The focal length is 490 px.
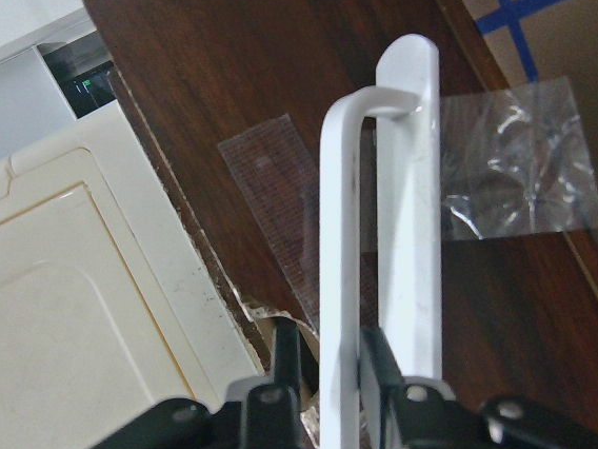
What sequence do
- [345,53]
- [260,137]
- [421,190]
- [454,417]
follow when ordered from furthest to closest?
[345,53] > [260,137] > [421,190] > [454,417]

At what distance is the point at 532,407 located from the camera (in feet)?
0.351

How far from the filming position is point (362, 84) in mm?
284

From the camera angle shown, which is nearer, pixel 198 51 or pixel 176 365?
pixel 198 51

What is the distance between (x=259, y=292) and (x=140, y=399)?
113 mm

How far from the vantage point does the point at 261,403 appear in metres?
0.108

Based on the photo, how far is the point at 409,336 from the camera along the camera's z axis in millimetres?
190

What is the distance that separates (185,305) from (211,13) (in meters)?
0.159

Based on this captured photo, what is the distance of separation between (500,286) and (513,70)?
122 mm

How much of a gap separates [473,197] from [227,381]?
16.8 centimetres

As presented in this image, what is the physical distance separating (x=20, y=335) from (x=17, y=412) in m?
0.044

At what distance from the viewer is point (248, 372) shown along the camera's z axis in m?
0.282

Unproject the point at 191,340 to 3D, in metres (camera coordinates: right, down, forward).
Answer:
(-0.063, 0.068, 0.286)

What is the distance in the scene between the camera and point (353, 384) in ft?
0.543

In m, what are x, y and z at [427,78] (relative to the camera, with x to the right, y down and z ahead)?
(0.051, -0.058, 0.197)

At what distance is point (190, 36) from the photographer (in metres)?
0.235

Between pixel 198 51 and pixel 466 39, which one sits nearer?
pixel 198 51

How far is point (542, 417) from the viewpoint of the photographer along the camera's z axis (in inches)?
4.08

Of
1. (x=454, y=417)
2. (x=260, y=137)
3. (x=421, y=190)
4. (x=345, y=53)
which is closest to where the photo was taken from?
(x=454, y=417)

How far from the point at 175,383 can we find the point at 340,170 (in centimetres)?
17.9

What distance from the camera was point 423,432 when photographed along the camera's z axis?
0.334ft

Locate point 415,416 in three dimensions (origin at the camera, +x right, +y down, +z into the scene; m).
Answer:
(0.025, 0.042, 0.107)

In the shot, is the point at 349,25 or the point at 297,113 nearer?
the point at 297,113
